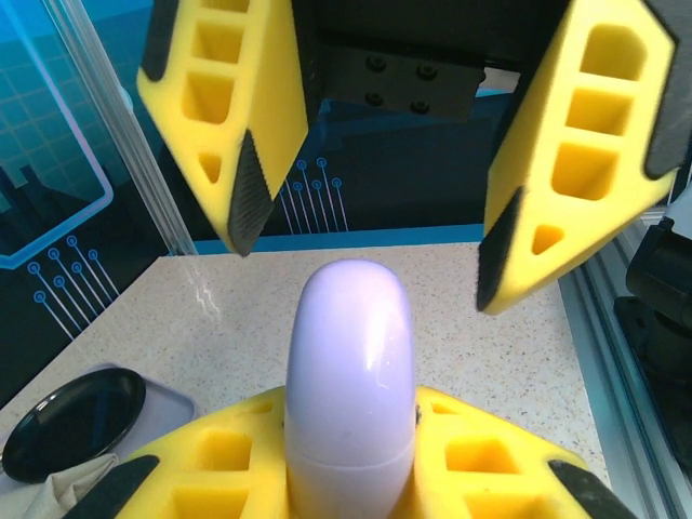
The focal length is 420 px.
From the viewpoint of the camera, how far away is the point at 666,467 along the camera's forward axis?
328 millimetres

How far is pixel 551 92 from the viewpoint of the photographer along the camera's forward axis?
0.08 meters

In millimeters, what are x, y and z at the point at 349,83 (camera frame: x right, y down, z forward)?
(1, -59, 141)

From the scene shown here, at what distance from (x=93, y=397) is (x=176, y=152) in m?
0.54

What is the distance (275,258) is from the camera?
72.9 cm

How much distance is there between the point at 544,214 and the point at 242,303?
1.969 ft

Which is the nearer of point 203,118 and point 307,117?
point 203,118

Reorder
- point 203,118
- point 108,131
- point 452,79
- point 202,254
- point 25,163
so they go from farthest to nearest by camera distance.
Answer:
1. point 202,254
2. point 108,131
3. point 25,163
4. point 452,79
5. point 203,118

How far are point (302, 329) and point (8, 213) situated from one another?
0.69 metres

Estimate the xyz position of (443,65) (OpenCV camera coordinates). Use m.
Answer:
(0.029, -0.058, 0.125)

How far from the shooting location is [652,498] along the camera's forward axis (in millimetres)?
317

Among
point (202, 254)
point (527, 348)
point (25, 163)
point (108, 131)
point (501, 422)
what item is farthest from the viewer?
point (202, 254)

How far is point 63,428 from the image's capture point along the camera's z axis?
476 mm

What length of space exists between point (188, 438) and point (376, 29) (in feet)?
0.39

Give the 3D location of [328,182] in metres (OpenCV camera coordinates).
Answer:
(-0.031, -0.133, 0.729)

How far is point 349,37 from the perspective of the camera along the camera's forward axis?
12.7cm

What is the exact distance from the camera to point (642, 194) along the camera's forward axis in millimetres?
74

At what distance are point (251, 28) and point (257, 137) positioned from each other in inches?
0.83

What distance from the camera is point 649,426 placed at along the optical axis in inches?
14.15

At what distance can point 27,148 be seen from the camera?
60.3cm

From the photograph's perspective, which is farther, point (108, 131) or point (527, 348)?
point (108, 131)

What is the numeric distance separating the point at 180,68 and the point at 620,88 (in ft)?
0.28

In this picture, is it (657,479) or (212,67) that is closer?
(212,67)
